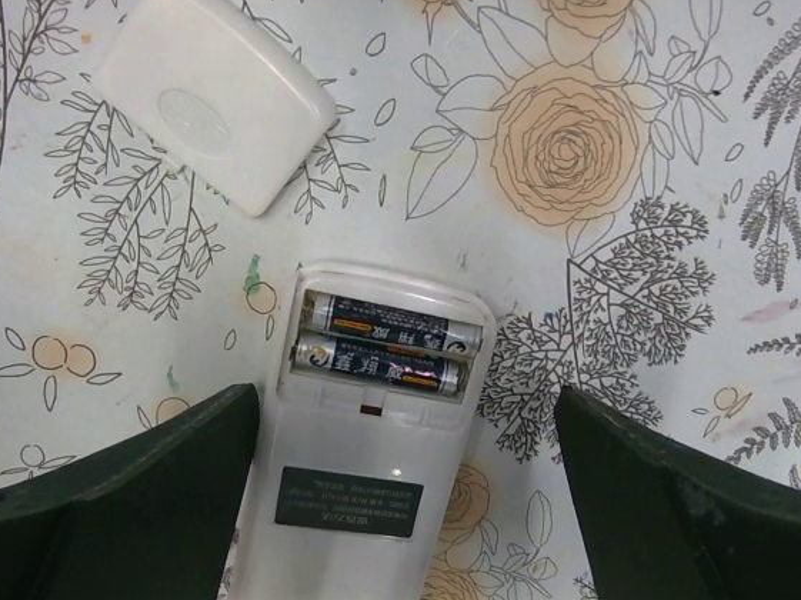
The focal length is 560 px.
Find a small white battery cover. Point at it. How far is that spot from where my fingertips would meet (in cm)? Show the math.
Where the fingertips would meet: pixel (407, 400), depth ≈ 14.9 cm
Small white battery cover: pixel (234, 112), depth ≈ 13.5 cm
Ahead = object depth − fingertip depth = 13.5 − 14.9 = -1.4 cm
Right of the fingertips ≈ -4.2 cm
Down from the fingertips ≈ -7.1 cm
Total distance = √(ahead² + right² + down²) = √((-1.4)² + (-4.2)² + (-7.1)²) = 8.4 cm
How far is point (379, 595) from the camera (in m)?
0.156
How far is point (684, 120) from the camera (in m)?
0.145
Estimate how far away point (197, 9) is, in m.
0.128
